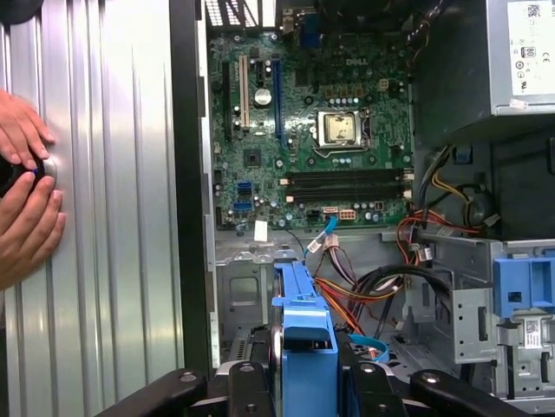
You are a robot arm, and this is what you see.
quick check: point (453, 39) or point (319, 152) closer to cam? -> Point (453, 39), I think.
Looking at this photo, is point (109, 195) farther from the camera than point (180, 127)? -> yes
Is point (525, 155) at a shallower depth than point (393, 323)? -> yes
Determine the distance from point (393, 323) to point (180, 127). -> Just about 34.9 cm.
Let me know the depth of point (162, 363). -> It's 43.4 cm away.
